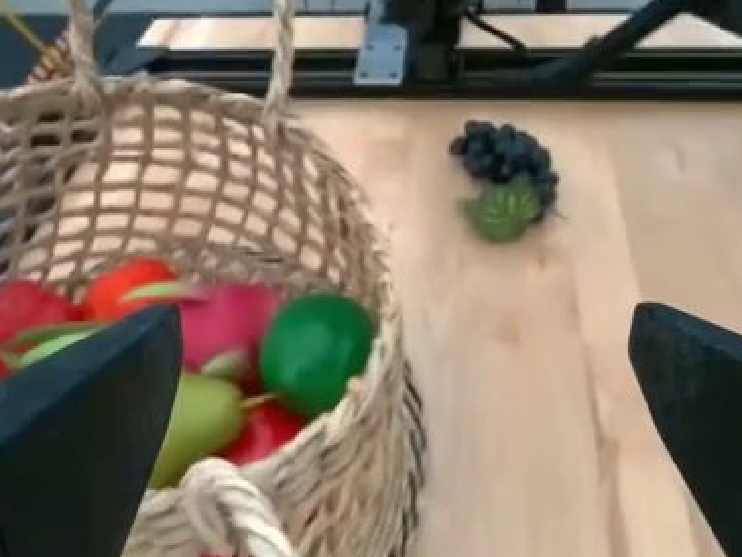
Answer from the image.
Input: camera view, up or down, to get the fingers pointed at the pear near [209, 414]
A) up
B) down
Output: B
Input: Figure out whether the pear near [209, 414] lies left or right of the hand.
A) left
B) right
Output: A
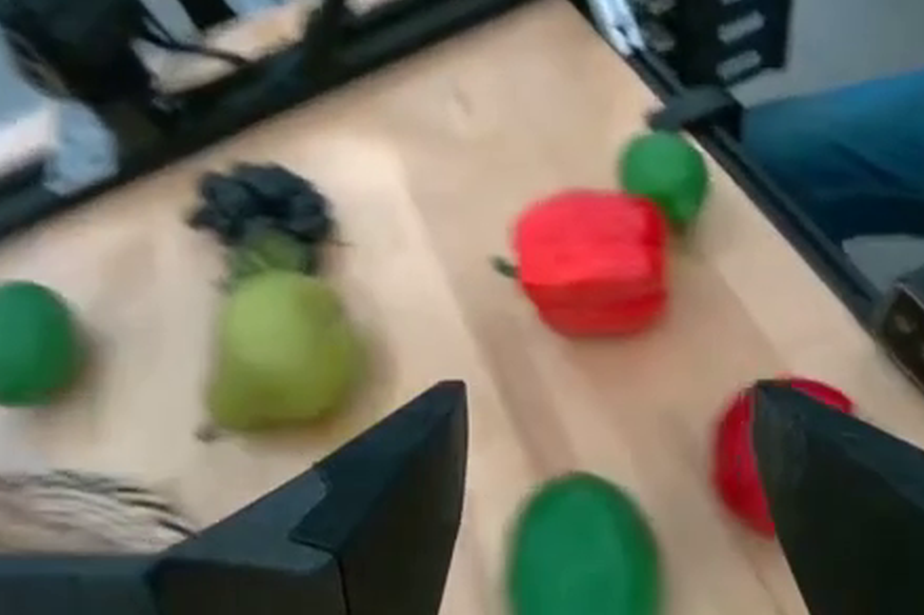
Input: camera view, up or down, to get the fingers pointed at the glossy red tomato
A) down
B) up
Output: A
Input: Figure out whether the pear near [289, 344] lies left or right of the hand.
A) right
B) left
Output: B
